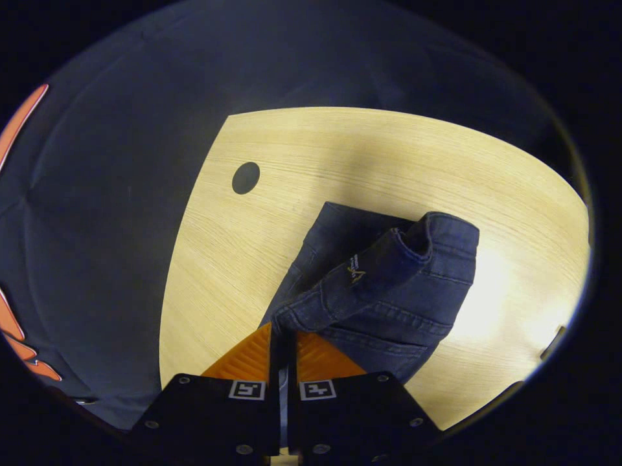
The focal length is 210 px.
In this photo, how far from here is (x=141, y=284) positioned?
1.062 feet

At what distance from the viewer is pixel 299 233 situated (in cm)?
24.5

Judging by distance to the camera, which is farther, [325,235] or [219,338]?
[219,338]

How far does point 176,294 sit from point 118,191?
26.0 centimetres

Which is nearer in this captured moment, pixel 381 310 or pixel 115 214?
pixel 381 310

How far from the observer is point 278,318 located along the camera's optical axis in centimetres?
12.7

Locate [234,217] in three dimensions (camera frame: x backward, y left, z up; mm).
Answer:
(-298, 114, 28)

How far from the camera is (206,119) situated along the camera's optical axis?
32.6 centimetres

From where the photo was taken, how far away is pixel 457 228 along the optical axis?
0.157 m

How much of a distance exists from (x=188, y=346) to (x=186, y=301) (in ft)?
0.391

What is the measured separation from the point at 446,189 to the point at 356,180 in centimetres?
10.4

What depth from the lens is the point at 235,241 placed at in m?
0.288

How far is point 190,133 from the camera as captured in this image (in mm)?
312

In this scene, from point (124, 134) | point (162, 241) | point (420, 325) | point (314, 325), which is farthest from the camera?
point (162, 241)

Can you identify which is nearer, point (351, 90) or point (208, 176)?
point (208, 176)

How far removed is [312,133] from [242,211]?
16.7 cm

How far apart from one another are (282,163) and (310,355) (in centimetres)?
26.5

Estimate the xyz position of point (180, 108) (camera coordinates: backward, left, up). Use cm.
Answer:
(-26.3, 22.9, 27.2)

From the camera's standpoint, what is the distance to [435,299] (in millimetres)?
153

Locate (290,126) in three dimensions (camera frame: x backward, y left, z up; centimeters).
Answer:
(-28.5, 2.5, 19.0)

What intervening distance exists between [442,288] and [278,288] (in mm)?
180

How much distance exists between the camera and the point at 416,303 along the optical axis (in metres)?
0.158

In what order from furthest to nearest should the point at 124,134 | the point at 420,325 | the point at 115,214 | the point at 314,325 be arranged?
the point at 115,214 → the point at 124,134 → the point at 420,325 → the point at 314,325
